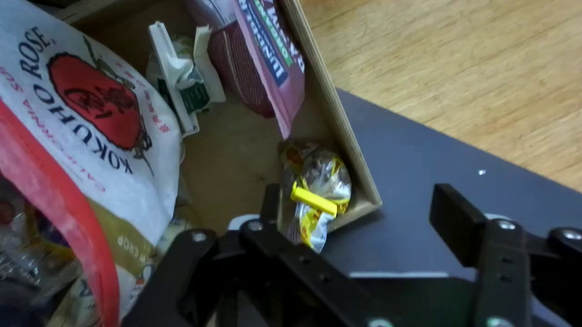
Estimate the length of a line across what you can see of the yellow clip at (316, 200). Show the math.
Physical span ≈ 5.5 cm
Opposite edges: (291, 190), (337, 209)
Apparent span = √((337 − 291)² + (209 − 190)²) = 50 px
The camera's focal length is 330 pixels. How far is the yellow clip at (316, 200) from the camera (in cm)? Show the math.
Depth = focal length × physical span ÷ apparent span = 330 × 5.5 ÷ 50 = 36.3 cm
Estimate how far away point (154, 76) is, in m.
0.334
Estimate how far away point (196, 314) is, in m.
0.094
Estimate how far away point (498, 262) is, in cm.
9.2
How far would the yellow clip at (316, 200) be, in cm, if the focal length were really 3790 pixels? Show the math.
Depth = focal length × physical span ÷ apparent span = 3790 × 5.5 ÷ 50 = 416.9 cm
